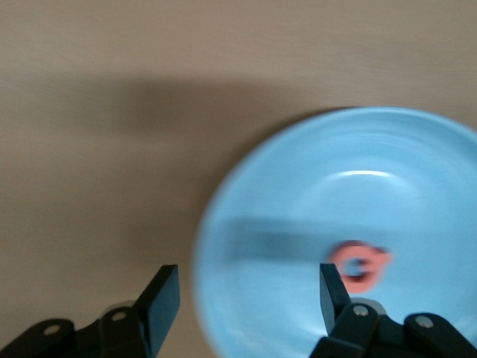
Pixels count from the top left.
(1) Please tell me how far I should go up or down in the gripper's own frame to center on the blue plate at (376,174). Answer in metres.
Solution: up by 0.046 m
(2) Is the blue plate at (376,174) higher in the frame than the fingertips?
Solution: yes
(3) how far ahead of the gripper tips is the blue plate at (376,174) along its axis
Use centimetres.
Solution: 3.5 cm
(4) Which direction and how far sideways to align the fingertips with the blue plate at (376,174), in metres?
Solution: right by 0.075 m
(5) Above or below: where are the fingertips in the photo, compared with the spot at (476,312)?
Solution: above
